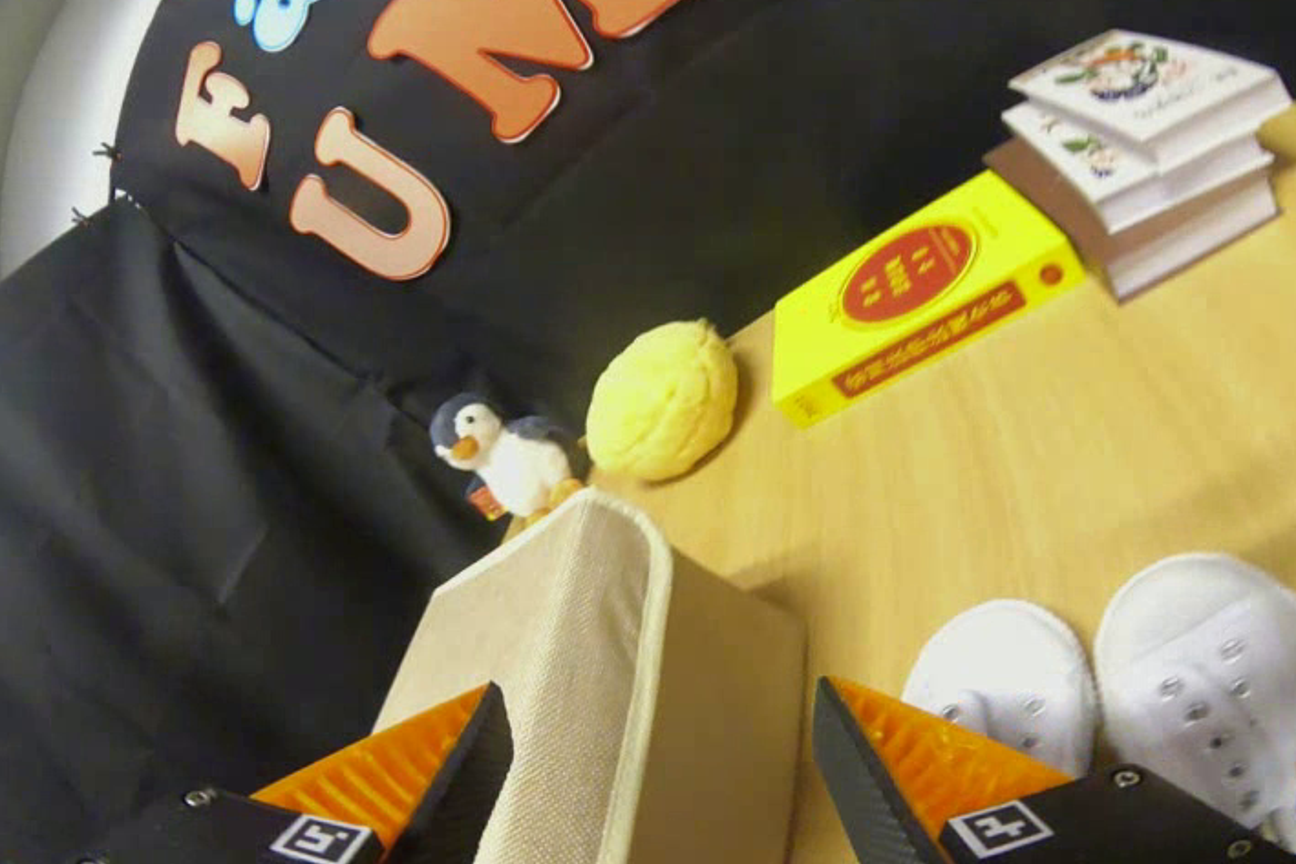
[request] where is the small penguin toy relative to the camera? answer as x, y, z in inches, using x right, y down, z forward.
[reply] (-7.3, 0.0, 29.7)
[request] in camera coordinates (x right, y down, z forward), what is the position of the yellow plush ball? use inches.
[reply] (0.3, -2.6, 21.3)
